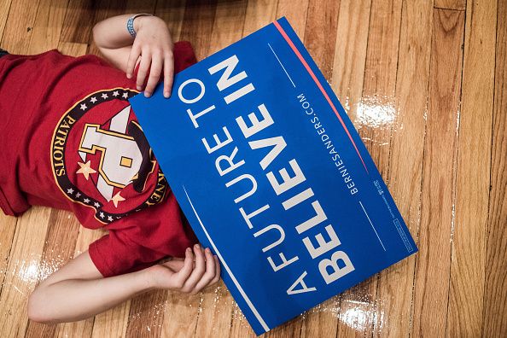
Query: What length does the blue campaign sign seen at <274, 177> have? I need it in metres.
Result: 0.460m
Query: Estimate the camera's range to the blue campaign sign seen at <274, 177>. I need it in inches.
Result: 45.2in
